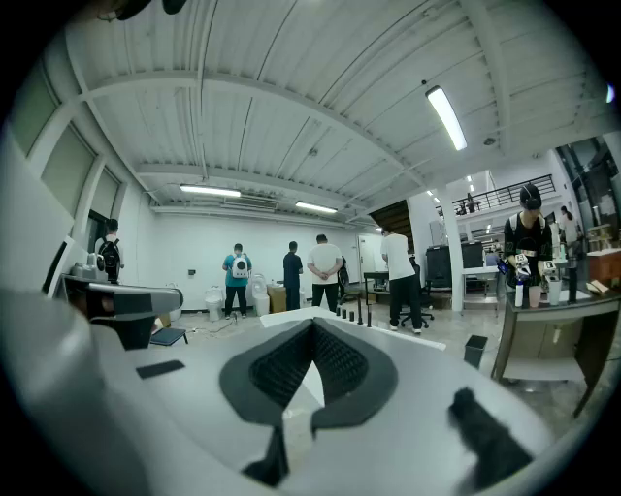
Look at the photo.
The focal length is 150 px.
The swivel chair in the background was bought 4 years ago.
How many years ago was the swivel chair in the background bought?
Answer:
4 years ago
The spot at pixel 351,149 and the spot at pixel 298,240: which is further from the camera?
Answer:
Farther: the spot at pixel 298,240
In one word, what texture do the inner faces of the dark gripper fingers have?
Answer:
Ridged
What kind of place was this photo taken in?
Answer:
It was taken in a large indoor workspace with white walls and a high ceiling.
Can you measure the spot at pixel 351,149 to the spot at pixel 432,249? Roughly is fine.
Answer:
Around 2.8 meters.
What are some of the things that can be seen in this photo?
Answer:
There are several people, tables, a swivel chair, ceiling lights, toilets and a dark gripper.
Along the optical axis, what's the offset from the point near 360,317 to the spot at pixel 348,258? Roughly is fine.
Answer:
4.5 meters more distance.
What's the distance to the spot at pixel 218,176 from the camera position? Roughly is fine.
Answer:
It's roughly 2.2 meters from the lens.
